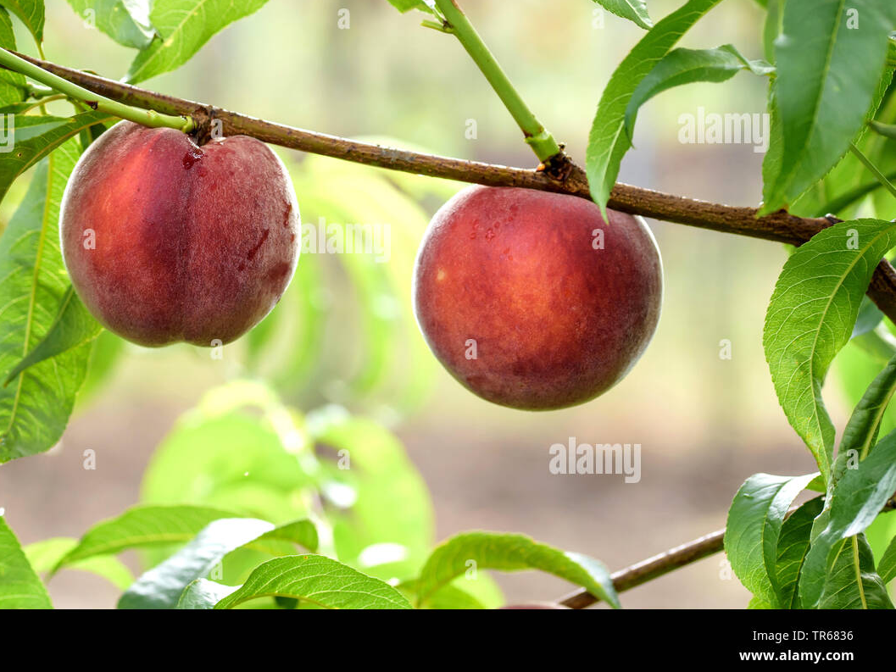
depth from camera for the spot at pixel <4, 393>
Around 0.440 meters

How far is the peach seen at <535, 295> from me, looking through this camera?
Around 0.416 meters

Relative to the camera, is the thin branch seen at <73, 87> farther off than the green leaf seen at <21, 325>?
No

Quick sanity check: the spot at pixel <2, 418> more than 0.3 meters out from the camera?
Yes

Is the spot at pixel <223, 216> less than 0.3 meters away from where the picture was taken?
No

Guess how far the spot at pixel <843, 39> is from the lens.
Around 0.308 meters

